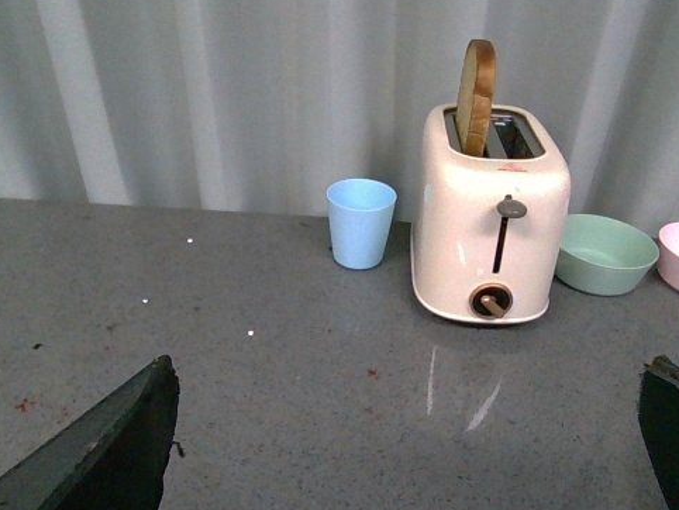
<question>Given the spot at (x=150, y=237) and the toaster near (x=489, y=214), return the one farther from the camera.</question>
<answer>The spot at (x=150, y=237).</answer>
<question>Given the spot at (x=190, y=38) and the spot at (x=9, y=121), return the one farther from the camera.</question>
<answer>The spot at (x=9, y=121).</answer>
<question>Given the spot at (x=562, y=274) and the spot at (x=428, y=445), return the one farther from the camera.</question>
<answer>The spot at (x=562, y=274).</answer>
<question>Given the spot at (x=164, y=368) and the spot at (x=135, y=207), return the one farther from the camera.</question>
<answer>The spot at (x=135, y=207).</answer>
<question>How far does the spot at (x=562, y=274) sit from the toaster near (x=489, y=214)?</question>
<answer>19.3 cm.</answer>
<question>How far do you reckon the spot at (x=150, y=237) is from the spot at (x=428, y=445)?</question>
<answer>44.0 cm.</answer>
